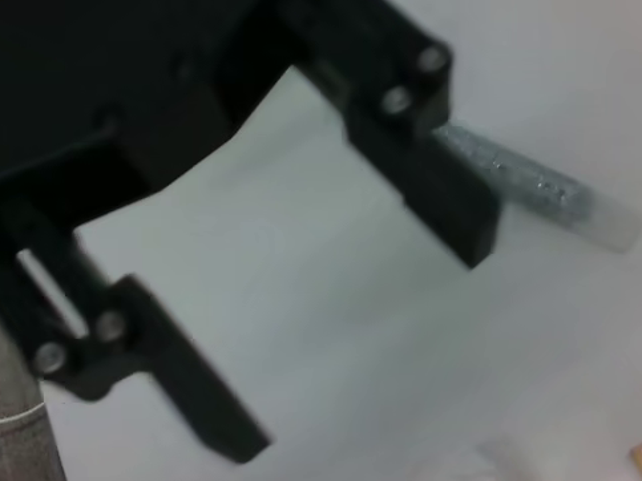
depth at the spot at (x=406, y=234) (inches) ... 12
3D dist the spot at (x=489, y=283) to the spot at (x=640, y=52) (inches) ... 4
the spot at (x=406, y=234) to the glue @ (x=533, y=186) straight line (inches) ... 2
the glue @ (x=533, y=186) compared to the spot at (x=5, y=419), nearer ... glue @ (x=533, y=186)
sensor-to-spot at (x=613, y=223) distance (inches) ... 11
